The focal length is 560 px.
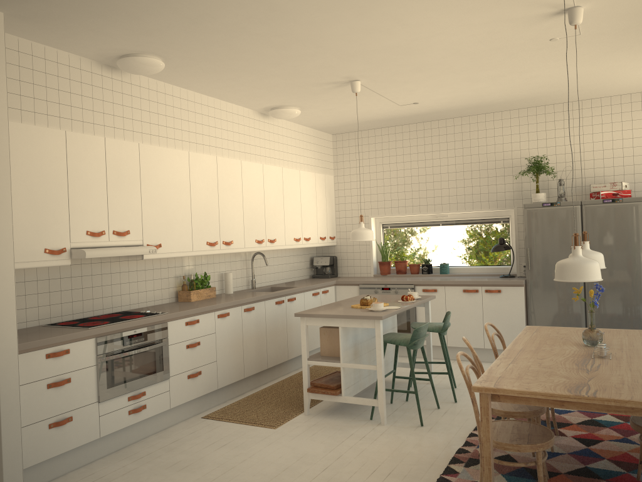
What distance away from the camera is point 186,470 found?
3.66 meters

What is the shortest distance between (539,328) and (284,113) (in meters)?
3.37

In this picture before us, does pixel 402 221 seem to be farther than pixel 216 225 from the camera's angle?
Yes

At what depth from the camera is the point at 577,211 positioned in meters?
5.79

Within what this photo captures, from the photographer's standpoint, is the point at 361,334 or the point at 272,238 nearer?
the point at 361,334

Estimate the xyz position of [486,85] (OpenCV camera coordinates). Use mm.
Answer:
(1610, -1472, 5417)

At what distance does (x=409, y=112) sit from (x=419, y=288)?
6.77 feet

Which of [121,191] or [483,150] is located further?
[483,150]

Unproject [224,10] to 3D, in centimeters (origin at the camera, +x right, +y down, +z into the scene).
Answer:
(-59, -138, 339)

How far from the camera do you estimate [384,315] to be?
14.2 ft

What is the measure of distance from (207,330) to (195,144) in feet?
5.63

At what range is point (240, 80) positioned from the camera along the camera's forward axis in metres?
4.88

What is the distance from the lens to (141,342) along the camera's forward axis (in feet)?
13.8

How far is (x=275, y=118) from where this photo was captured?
6.43m

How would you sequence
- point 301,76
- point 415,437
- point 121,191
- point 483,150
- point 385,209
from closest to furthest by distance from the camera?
point 415,437, point 121,191, point 301,76, point 483,150, point 385,209

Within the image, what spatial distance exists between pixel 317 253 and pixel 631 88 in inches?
168

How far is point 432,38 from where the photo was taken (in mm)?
4034

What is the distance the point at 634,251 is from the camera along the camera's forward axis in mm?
5554

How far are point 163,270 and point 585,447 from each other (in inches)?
147

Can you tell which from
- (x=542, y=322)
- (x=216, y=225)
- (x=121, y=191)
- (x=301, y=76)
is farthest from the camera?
(x=542, y=322)

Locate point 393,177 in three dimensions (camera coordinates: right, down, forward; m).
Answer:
(0.95, -0.78, 7.29)

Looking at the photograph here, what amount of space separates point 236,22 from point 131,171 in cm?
158

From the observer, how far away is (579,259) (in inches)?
109
